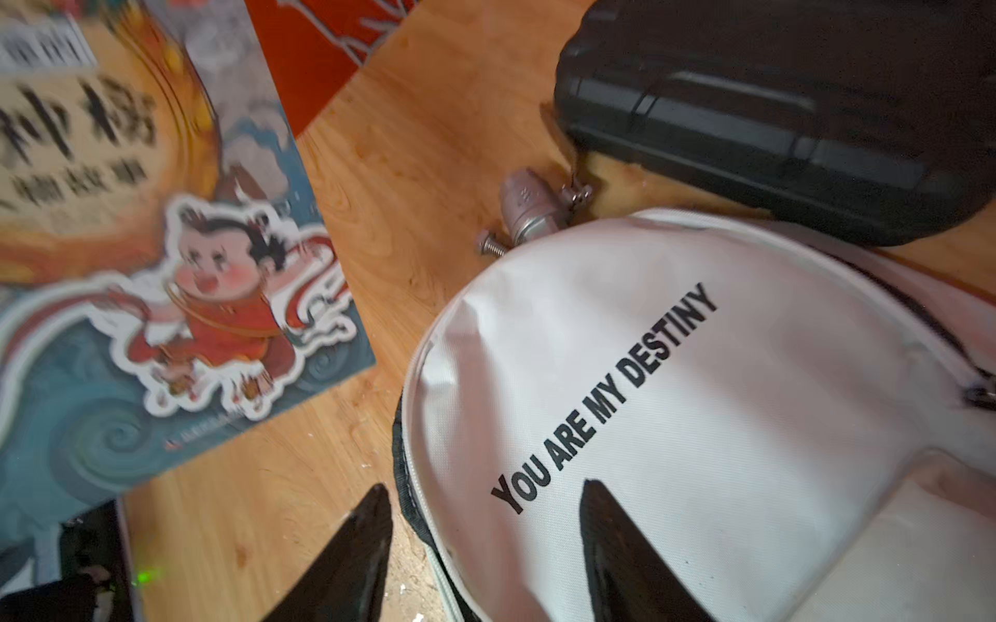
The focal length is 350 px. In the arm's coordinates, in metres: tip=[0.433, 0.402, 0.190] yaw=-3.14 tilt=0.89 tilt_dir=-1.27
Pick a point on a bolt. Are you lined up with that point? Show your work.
Bolt: pixel (489, 247)
Where the gripper would land if lowered vertically: (556, 470)
Error right in the image ≈ -0.049 m
Error up in the image ≈ 0.159 m
Image right, in the arm's axes = (cos(yaw), sin(yaw)) = (cos(-3.14), sin(-3.14)) = (-1.000, -0.002)
Image up, in the arm's axes = (-sin(yaw), cos(yaw)) = (0.002, -1.000)
Move = error right · image right + error up · image up = -0.049 · (-1.000, -0.002) + 0.159 · (0.002, -1.000) = (0.049, -0.159) m
Goal = tip + move = (0.433, 0.402) + (0.049, -0.159) = (0.482, 0.243) m
Distance to move = √(0.049² + (-0.159)²) = 0.166 m
Lined up (within 0.02 m)? 0.166 ≥ 0.02, so no
